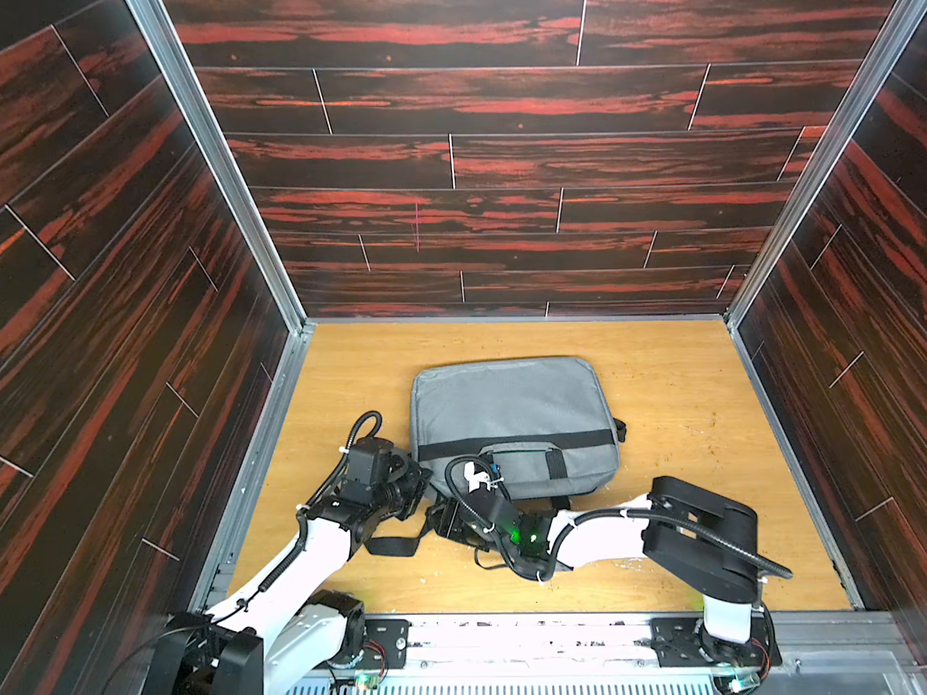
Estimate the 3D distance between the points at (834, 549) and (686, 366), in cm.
47.1
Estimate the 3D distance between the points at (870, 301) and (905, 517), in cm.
36.6
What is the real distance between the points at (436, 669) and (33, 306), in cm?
75.3
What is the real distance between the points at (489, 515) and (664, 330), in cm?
78.8
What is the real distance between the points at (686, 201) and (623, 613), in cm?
83.3
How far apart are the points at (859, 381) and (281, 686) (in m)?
1.015
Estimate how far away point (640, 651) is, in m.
0.750
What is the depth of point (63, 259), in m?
0.583
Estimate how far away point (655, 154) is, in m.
0.891
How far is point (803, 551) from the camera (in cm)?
85.0
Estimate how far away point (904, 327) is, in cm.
73.3
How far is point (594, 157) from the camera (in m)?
0.897
